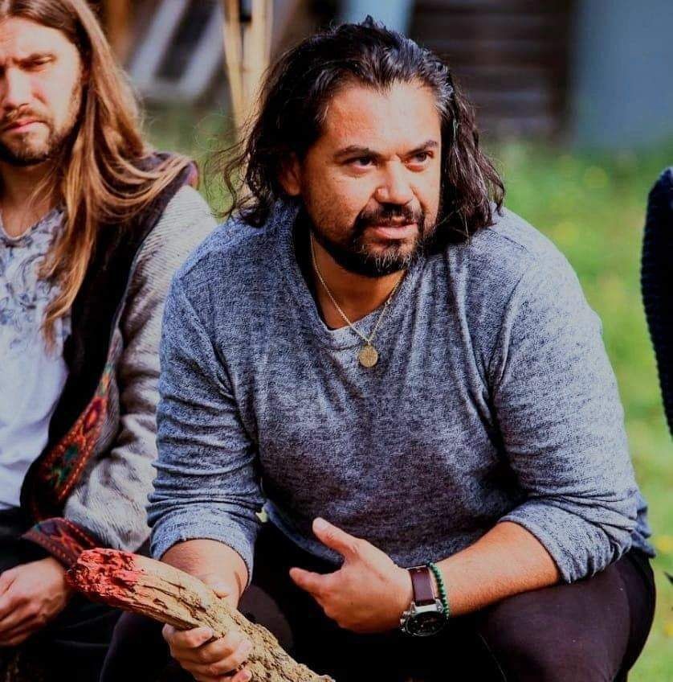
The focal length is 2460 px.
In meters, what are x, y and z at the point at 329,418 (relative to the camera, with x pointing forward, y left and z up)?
(4.95, 0.01, -0.16)

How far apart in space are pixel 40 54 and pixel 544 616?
6.49 ft

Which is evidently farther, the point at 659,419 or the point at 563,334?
the point at 659,419

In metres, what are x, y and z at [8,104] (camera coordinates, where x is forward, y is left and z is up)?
(5.64, 0.75, 0.54)

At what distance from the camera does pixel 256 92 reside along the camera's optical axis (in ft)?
17.9

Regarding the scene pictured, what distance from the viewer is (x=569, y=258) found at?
12.7m

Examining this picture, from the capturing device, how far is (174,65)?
17.6m

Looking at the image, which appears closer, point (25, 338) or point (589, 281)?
point (25, 338)

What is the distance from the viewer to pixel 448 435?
4.87m

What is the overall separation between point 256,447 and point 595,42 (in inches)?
524

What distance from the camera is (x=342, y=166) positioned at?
15.7 feet

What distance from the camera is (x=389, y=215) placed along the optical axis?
4730mm

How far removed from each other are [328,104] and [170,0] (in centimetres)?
1288

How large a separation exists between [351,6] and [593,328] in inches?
441

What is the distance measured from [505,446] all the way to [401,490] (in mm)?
256

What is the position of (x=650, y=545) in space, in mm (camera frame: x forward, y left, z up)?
(5245, -671, -436)

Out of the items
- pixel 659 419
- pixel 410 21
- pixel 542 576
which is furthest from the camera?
pixel 410 21

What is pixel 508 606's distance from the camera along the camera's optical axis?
461cm

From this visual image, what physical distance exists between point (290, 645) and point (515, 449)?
0.66m

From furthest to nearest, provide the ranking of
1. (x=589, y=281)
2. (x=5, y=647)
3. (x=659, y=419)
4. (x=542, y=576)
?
(x=589, y=281) > (x=659, y=419) > (x=5, y=647) > (x=542, y=576)

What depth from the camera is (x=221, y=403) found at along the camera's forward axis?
511 cm

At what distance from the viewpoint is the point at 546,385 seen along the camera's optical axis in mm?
4708
